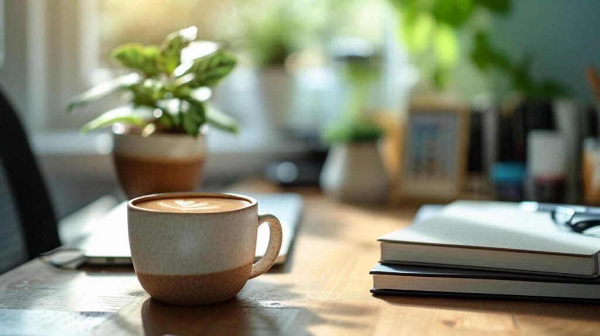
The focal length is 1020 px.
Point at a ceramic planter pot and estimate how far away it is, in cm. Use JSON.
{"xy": [158, 163], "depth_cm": 125.8}
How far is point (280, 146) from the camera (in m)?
1.889
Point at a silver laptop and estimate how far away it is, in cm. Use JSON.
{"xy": [119, 238], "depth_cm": 114.7}
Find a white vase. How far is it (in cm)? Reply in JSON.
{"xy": [355, 173], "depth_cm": 155.0}
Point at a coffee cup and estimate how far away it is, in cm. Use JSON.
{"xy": [198, 246], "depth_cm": 92.1}
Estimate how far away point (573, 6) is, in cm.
168.1
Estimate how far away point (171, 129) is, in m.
1.276
